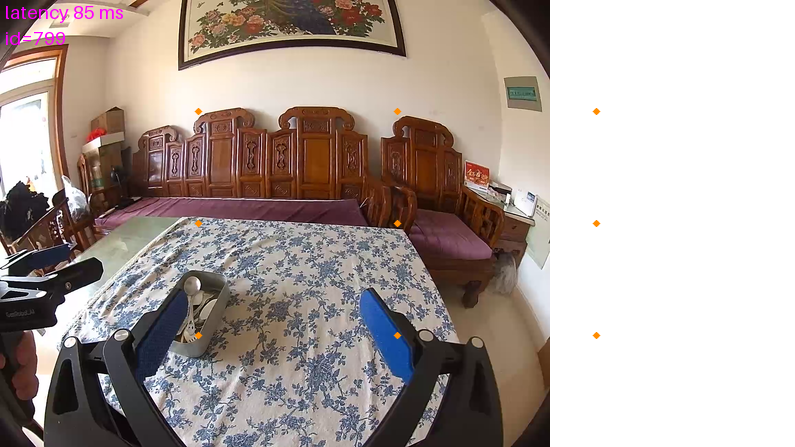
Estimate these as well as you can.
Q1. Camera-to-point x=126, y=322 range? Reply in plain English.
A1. From the viewpoint of this photo, point x=126, y=322 is 39.7cm away.

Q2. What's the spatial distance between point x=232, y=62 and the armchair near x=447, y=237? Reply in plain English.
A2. Straight-line distance, point x=232, y=62 to the armchair near x=447, y=237: 185.6cm.

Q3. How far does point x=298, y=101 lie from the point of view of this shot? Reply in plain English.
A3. Point x=298, y=101 lies at roughly 128.8cm from the camera.

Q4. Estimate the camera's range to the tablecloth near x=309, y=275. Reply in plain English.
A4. From the lens, the tablecloth near x=309, y=275 is about 55.7cm away.

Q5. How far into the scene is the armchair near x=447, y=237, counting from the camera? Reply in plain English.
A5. From the look of it, the armchair near x=447, y=237 is 82.2cm from the camera.

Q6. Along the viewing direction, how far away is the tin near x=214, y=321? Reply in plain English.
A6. The tin near x=214, y=321 sits 40.2cm from the camera.

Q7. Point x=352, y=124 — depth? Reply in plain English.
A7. The z-distance from the camera to point x=352, y=124 is 122.2cm.

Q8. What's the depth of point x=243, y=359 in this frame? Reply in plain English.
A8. Point x=243, y=359 sits 34.2cm from the camera.

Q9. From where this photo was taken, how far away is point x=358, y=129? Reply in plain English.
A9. Point x=358, y=129 sits 126.5cm from the camera.

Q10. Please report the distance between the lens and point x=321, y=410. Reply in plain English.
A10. From the look of it, point x=321, y=410 is 24.3cm from the camera.

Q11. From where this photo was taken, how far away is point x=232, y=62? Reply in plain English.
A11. Relative to the camera, point x=232, y=62 sits at a depth of 123.0cm.

